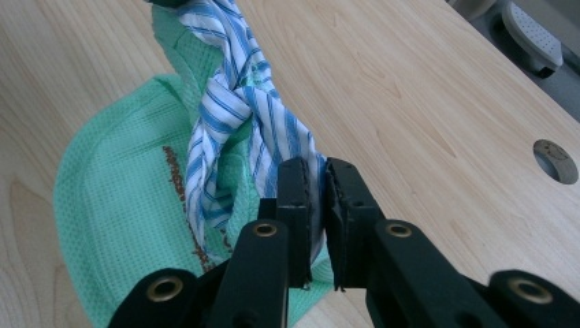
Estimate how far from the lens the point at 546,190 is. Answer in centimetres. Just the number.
26.4
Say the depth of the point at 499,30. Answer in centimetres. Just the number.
145.6
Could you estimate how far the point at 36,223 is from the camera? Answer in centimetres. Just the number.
15.9
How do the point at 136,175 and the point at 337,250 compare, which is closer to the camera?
point at 337,250
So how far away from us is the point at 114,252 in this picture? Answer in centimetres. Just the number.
16.1
